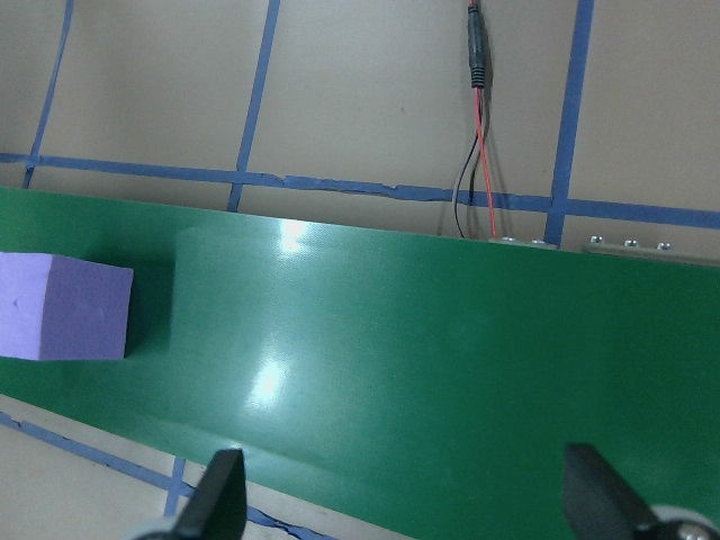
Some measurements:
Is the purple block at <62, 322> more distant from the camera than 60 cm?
nope
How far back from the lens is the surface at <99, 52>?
49.7 cm
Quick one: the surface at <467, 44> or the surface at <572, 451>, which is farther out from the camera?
the surface at <467, 44>
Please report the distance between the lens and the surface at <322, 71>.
40.3 cm
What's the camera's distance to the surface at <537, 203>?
32.9 cm
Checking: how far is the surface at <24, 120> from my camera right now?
52.2 cm
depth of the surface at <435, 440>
26.1 cm
